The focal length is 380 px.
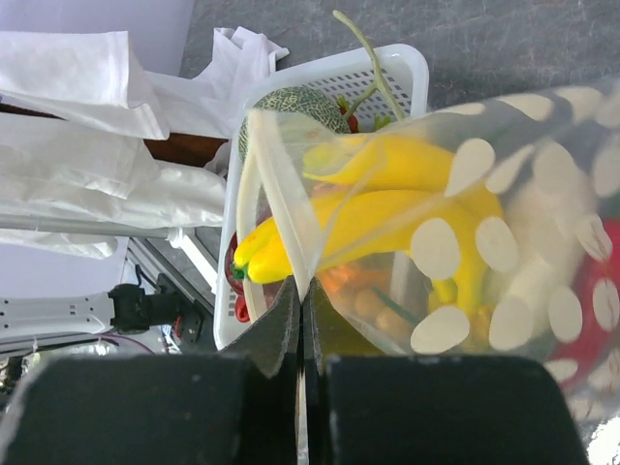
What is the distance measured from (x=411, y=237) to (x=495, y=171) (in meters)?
0.07

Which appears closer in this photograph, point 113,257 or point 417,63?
point 417,63

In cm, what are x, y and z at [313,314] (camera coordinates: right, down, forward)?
(0.1, 2.2, 10.3)

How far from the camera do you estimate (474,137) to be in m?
0.21

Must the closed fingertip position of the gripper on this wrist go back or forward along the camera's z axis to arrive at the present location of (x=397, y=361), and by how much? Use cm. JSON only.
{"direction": "back", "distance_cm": 11.5}

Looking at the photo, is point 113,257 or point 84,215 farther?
point 113,257

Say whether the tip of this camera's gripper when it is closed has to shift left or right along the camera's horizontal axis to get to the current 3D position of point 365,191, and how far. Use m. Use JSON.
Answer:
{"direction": "right", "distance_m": 0.029}

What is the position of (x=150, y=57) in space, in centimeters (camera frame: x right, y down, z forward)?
(-33.7, -37.6, 80.3)

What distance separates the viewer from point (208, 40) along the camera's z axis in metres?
0.75

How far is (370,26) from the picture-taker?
47.5cm

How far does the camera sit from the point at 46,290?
0.90m

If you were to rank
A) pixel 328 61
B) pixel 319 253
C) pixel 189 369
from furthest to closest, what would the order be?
pixel 328 61 > pixel 319 253 > pixel 189 369

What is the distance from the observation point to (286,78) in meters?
0.42

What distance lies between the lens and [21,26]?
0.67 metres

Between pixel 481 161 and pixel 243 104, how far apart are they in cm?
33.8

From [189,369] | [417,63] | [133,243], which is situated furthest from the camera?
[133,243]

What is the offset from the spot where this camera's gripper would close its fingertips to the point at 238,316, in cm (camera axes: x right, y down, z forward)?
(-8.6, 8.4, 33.0)

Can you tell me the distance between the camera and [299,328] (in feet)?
0.32

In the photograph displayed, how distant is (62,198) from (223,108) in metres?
0.25

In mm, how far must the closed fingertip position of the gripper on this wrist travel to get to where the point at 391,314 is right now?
51

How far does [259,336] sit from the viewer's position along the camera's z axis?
0.289 feet

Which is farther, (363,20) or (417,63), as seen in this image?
(363,20)

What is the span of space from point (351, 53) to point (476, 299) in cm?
26.4

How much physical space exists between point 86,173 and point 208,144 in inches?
7.70

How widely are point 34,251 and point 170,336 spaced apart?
15.04 inches

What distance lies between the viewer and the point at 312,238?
0.14m

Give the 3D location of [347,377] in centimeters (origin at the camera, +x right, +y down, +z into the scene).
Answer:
(0.3, 1.3, 3.3)
